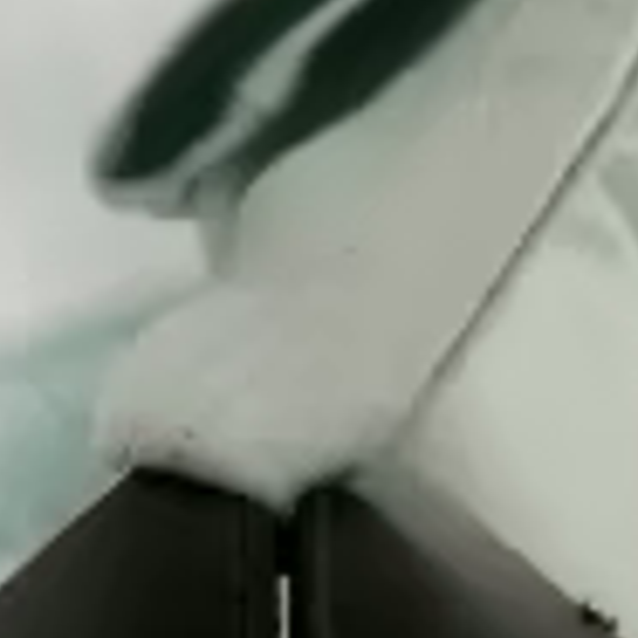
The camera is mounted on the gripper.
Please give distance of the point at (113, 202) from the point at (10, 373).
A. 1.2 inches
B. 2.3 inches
B. 2.3 inches
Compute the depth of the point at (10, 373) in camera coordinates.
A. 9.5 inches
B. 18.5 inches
B. 18.5 inches
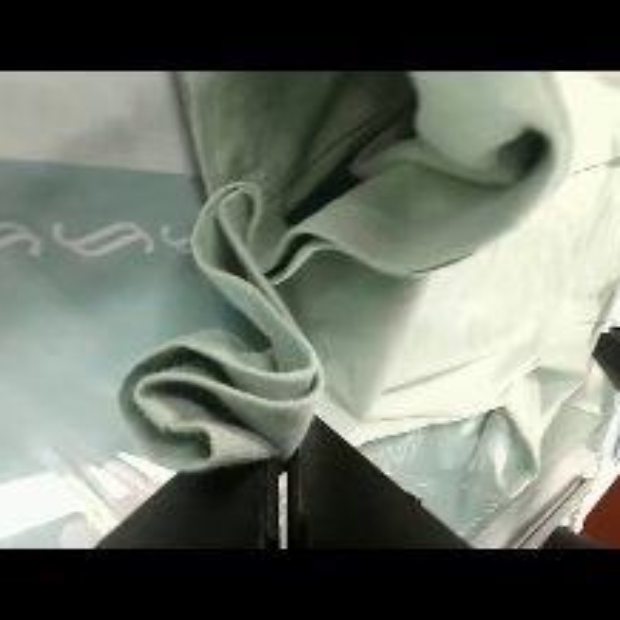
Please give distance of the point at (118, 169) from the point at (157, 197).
0.6 inches
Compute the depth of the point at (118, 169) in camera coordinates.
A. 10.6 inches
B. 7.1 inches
B. 7.1 inches
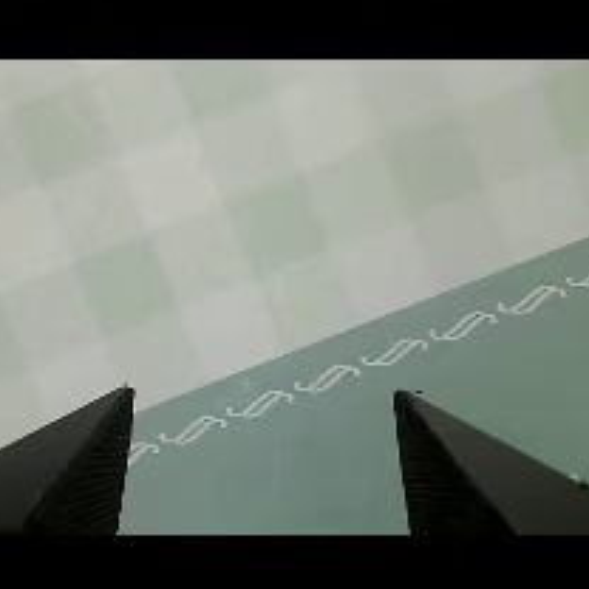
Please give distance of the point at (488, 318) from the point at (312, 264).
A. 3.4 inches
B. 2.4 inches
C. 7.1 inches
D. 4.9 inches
A. 3.4 inches
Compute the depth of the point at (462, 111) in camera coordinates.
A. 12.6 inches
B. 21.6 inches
A. 12.6 inches
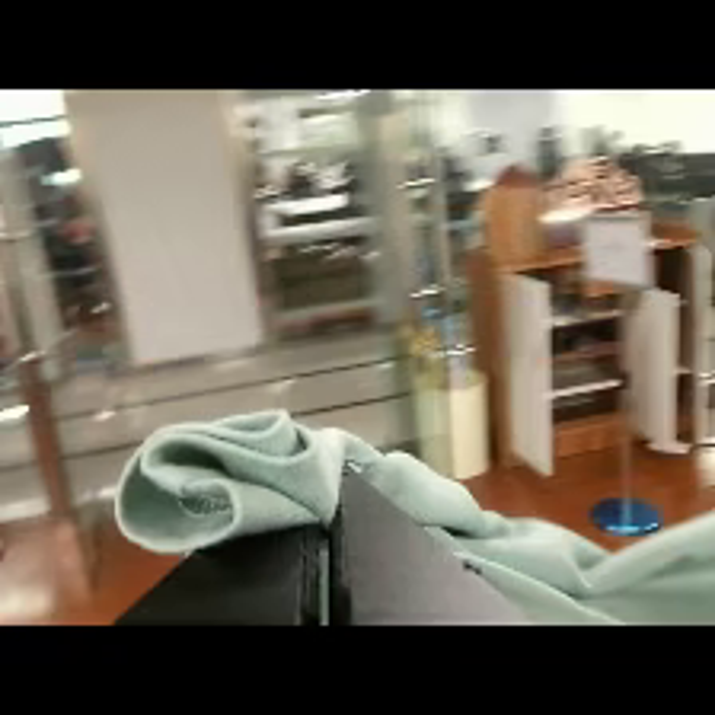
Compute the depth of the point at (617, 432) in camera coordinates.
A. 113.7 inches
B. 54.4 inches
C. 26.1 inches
A. 113.7 inches
